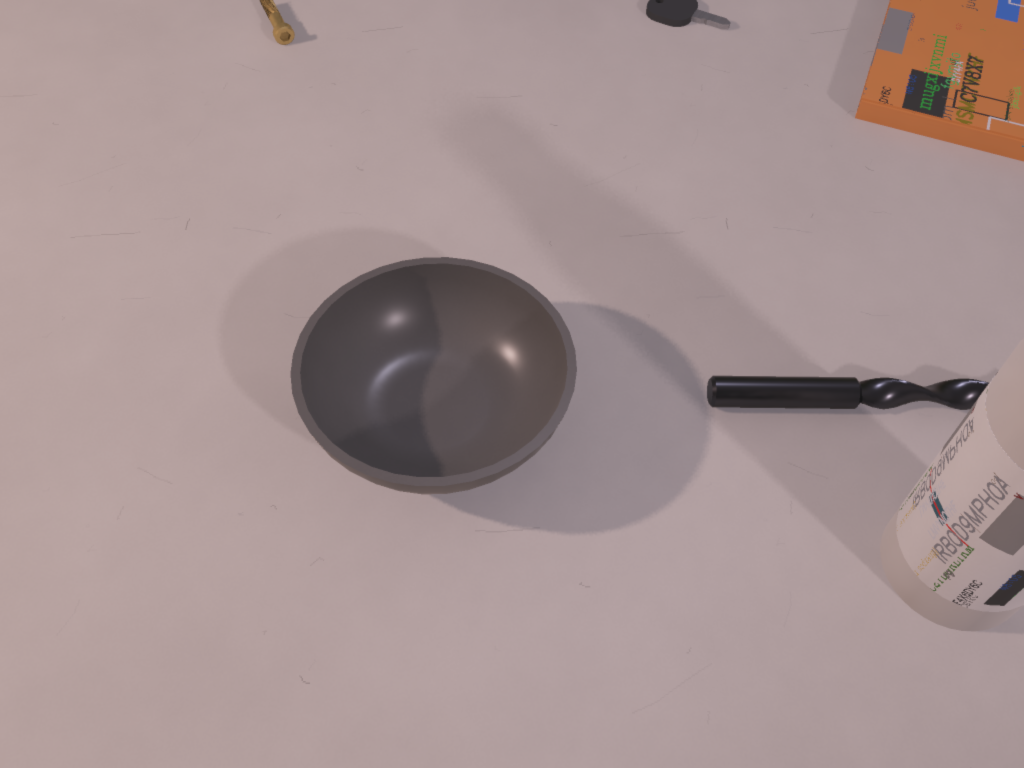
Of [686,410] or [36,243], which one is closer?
[686,410]

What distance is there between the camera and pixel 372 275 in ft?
1.056

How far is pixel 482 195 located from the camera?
0.386 m

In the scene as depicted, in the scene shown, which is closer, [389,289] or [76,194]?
[389,289]

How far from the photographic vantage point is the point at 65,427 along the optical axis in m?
0.319

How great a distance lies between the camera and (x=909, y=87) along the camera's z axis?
416 mm

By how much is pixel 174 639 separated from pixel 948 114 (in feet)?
1.192

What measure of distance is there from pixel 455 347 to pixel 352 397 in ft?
0.134

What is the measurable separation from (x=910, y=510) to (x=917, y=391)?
0.061 metres

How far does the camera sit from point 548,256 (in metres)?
0.368

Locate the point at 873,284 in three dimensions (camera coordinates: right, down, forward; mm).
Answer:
(137, -38, 362)

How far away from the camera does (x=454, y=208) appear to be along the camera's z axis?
0.382m

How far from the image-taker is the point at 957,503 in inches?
9.81

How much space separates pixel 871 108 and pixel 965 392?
0.493 feet

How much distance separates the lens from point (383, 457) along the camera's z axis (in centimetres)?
30.7

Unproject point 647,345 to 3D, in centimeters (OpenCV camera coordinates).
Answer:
(4.9, -1.4, 34.3)

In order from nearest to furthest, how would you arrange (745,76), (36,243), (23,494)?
1. (23,494)
2. (36,243)
3. (745,76)
